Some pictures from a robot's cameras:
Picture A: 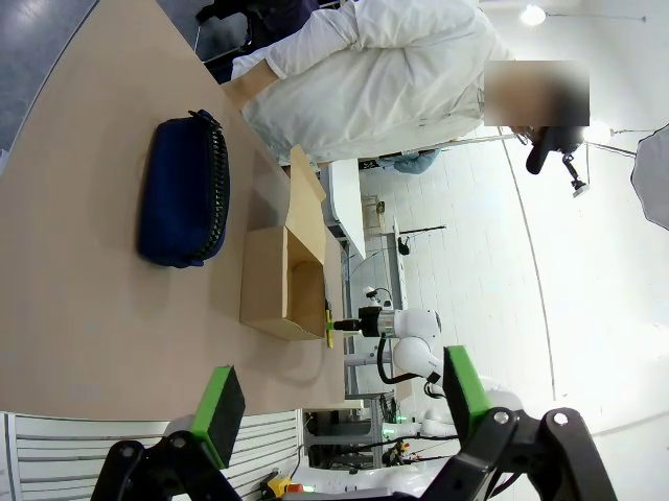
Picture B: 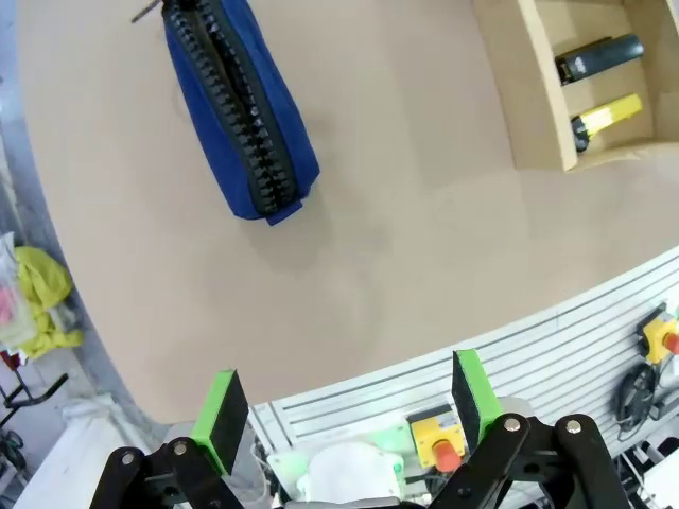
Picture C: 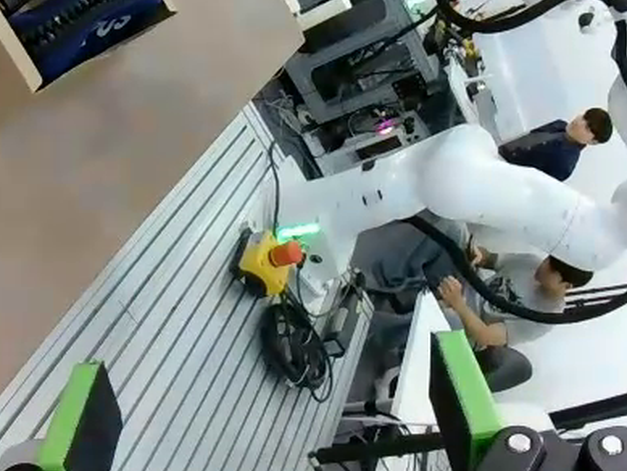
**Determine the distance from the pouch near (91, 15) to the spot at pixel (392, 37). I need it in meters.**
2.07

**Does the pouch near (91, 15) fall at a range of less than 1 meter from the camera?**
yep

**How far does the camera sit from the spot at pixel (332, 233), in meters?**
0.99

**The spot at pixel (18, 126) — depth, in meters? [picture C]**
0.47

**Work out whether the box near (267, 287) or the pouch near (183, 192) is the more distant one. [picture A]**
box

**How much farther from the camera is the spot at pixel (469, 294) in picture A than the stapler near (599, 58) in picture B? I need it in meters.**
3.80

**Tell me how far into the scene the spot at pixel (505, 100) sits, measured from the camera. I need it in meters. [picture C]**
2.36

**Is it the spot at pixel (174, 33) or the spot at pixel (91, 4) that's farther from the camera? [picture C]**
spot at pixel (174, 33)

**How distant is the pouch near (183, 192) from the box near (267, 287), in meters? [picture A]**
0.26

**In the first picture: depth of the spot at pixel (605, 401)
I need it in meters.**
3.18

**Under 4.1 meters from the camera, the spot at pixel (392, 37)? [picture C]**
yep

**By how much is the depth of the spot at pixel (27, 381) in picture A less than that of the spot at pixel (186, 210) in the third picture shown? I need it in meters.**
0.60

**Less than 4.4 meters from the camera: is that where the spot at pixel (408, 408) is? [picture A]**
yep

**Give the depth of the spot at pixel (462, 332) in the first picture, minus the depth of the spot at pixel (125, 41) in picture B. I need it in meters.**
3.68

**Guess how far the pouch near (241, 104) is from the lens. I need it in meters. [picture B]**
0.24

